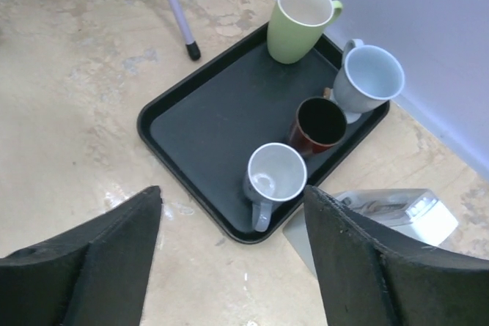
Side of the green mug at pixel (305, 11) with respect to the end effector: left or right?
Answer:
right
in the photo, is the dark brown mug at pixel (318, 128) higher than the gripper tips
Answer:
yes
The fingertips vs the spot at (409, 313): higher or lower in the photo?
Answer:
higher
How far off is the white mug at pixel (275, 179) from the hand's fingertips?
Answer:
about 0.290 m
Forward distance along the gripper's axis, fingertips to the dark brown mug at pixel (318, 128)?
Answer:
about 0.245 m
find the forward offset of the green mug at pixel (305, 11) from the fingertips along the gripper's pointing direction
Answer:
about 0.401 m
